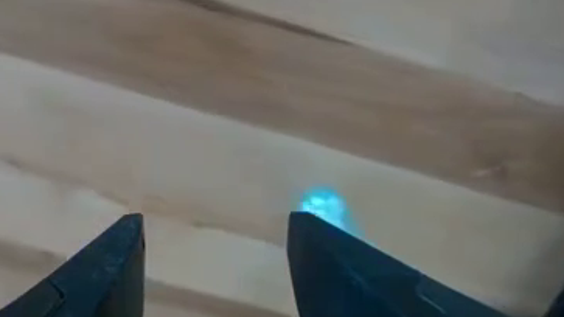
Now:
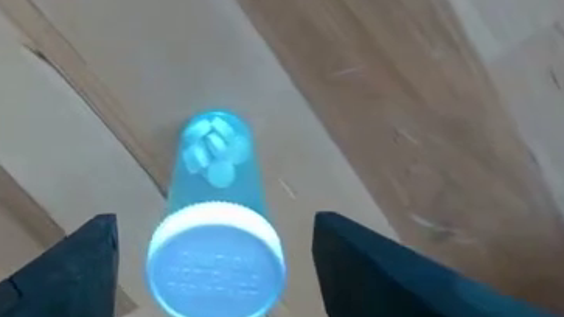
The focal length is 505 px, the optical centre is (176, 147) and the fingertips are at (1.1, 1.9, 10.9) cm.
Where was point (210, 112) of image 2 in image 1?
[307, 196]
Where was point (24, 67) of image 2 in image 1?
[197, 237]
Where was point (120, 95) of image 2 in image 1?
[253, 218]
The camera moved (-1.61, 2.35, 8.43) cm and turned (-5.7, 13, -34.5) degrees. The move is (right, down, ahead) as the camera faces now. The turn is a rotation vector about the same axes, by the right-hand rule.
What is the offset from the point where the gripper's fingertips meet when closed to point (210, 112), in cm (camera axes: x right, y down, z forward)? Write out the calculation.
Match in image 1: (307, 196)
Lens distortion: small
Without the rotation = (307, 196) rotated by (5.7, -13, 34.5) degrees = (161, 178)
Parallax in y = 178 − 112 = 66 px
Pixels from centre = 178 − 147 = 31 px
Depth = (focal length × move down − pixels from centre × move ahead) ÷ parallax = (505 × 2.35 − 31 × 8.43) ÷ 66 = (1186.75 − 261.33) ÷ 66 = 925.42 ÷ 66 = 14.0 cm
Right of the camera = (x − centre x) × depth ÷ focal length = (210 − 176) × 14.0 ÷ 505 = 0.9 cm
Down from the camera = (y − centre y) × depth ÷ focal length = (112 − 147) × 14.0 ÷ 505 = -1.0 cm
From the fingertips = (right, down, depth) − fingertips = (0.9, -1.0, 14.0) − (1.1, 1.9, 10.9) = (-0.2, -2.9, 3.1) cm
Between the fingers? no
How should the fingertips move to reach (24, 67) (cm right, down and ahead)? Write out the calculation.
Match in image 1: (197, 237)
Lens distortion: small
Without the rotation = (197, 237) rotated by (5.7, -13, 34.5) degrees = (47, 152)
Parallax in y = 152 − 67 = 85 px
Pixels from centre = 152 − 147 = 5 px
Depth = (focal length × move down − pixels from centre × move ahead) ÷ parallax = (505 × 2.35 − 5 × 8.43) ÷ 85 = (1186.75 − 42.15) ÷ 85 = 1144.6 ÷ 85 = 13.5 cm
Right of the camera = (x − centre x) × depth ÷ focal length = (24 − 176) × 13.5 ÷ 505 = -4.1 cm
Down from the camera = (y − centre y) × depth ÷ focal length = (67 − 147) × 13.5 ÷ 505 = -2.1 cm
From the fingertips = (right, down, depth) − fingertips = (-4.1, -2.1, 13.5) − (1.1, 1.9, 10.9) = (-5.2, -4.0, 2.6) cm
Between the fingers? no
